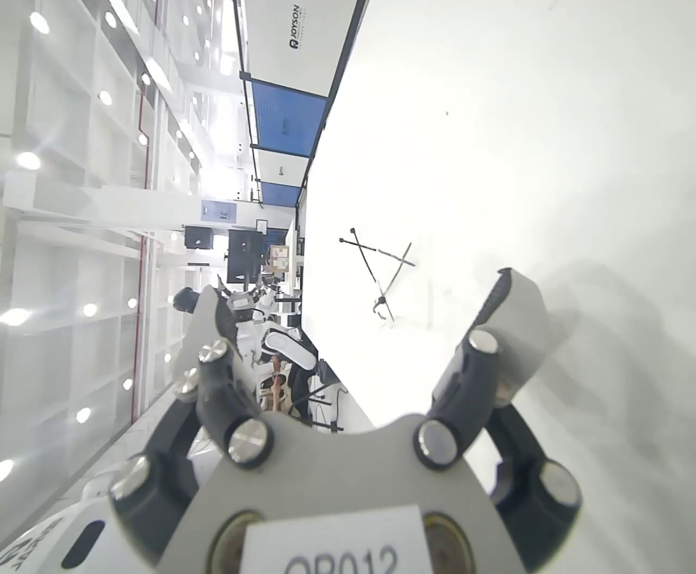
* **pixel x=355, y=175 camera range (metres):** 0.4
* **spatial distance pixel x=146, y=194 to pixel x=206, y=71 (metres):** 2.7
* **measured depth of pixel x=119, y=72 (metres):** 3.5
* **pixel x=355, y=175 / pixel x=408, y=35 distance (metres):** 0.2
